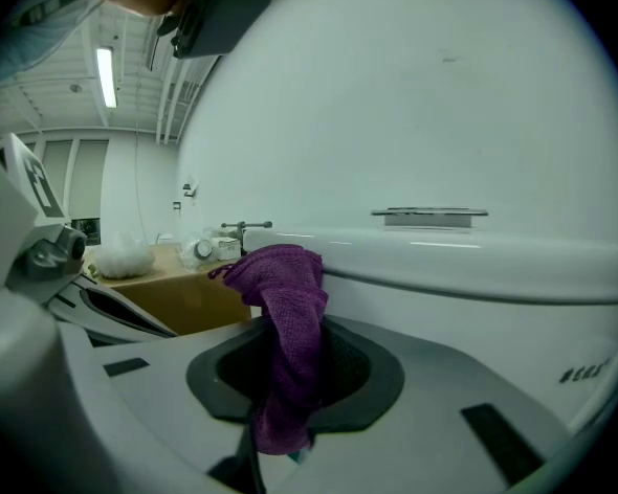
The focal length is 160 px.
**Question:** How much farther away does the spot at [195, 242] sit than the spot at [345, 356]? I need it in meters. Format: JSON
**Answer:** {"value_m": 0.268}

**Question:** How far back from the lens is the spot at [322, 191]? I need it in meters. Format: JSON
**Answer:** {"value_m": 0.359}

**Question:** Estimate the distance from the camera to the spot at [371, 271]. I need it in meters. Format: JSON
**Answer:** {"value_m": 0.083}

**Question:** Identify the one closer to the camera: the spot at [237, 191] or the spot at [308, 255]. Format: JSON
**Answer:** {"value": "spot at [308, 255]"}

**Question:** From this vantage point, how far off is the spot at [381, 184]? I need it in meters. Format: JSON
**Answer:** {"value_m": 0.272}

